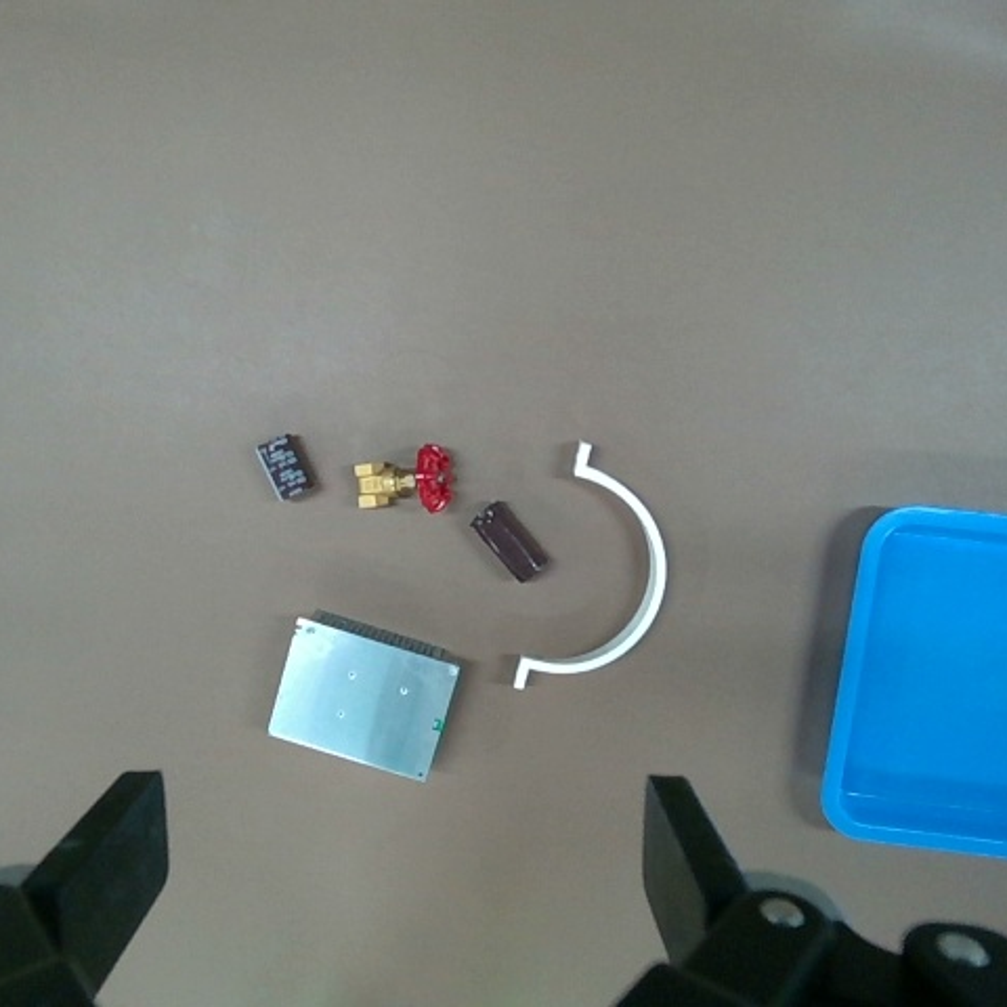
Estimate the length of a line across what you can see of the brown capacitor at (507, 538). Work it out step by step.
Actual size ≈ 6.6 cm
Endpoints: (483, 507), (536, 575)
Size in the image = √((536 − 483)² + (575 − 507)²) = 86 px
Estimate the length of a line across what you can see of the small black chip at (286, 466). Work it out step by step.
Actual size ≈ 5.0 cm
Endpoints: (272, 437), (302, 496)
Size in the image = √((302 − 272)² + (496 − 437)²) = 66 px
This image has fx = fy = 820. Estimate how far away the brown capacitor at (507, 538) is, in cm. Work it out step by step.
Distance from the camera = focal length × actual size / size in the image = 820 × 6.6 / 86 = 62.9 cm
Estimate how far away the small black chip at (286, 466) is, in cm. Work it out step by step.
Distance from the camera = focal length × actual size / size in the image = 820 × 5.0 / 66 = 62.1 cm
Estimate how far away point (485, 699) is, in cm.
66.2
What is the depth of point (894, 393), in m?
0.619
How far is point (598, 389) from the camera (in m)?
0.631
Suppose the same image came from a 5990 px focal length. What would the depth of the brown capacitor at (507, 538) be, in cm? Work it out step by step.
Distance from the camera = focal length × actual size / size in the image = 5990 × 6.6 / 86 = 459.7 cm
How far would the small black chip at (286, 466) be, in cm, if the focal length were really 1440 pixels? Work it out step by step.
Distance from the camera = focal length × actual size / size in the image = 1440 × 5.0 / 66 = 109.1 cm
